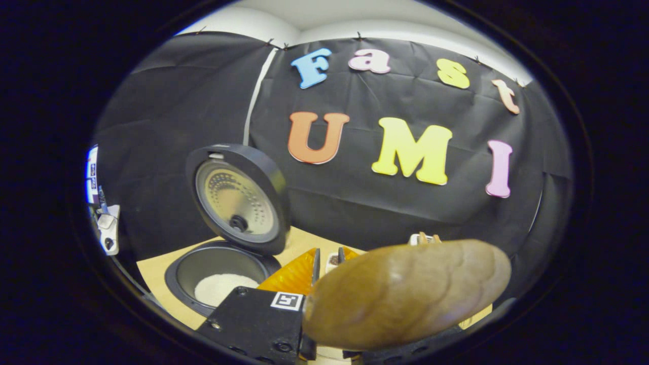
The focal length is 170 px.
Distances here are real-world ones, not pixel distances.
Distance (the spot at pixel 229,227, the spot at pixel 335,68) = 39.8in
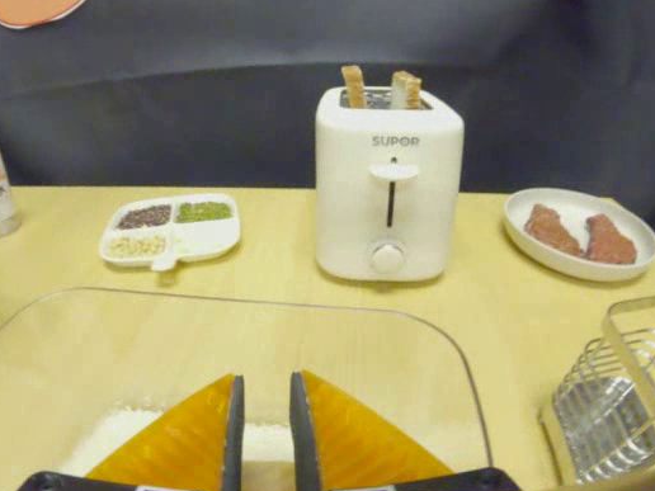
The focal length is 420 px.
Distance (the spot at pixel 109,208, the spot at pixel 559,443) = 23.5in
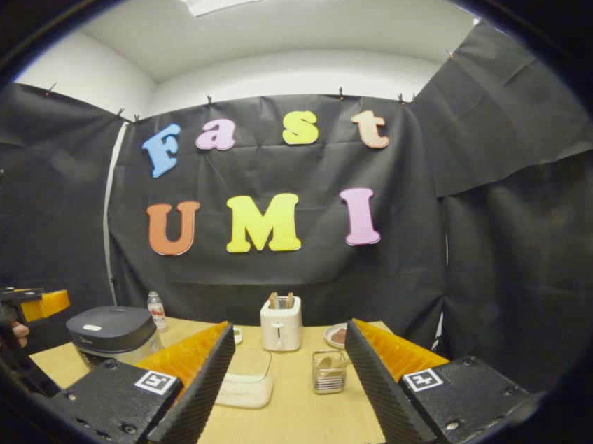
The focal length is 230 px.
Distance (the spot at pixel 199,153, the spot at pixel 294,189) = 23.4in
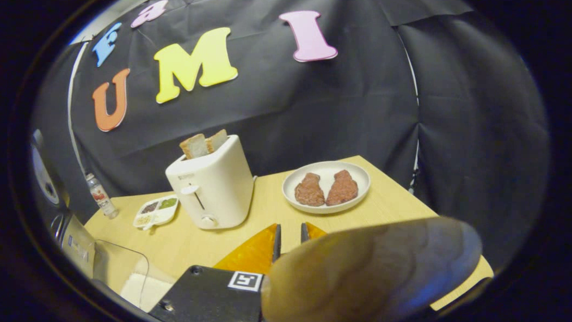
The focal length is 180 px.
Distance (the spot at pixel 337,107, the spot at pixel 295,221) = 18.9in
